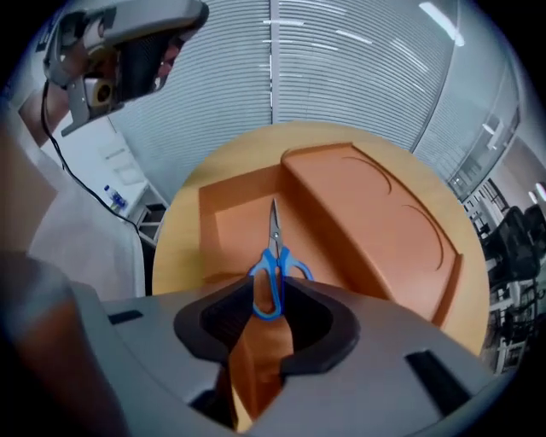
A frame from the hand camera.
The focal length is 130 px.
For this image, determine the depth of the point at column 171, row 154.

~29 in.

For this image, determine the depth of the point at column 279, row 122.

~25 in.

For this image, determine the depth of the point at column 172, row 131.

~24 in.

For this image, determine the depth of the point at column 275, row 138.

~15 in.

For this image, determine the depth of the point at column 201, row 126.

~24 in.

For this image, determine the depth of the point at column 204, row 157.

~31 in.

What distance is the point at column 191, row 120 from the camera at?

~23 in.

What's the 3D distance the point at column 279, row 122 to the point at column 171, row 154?

~30 in.

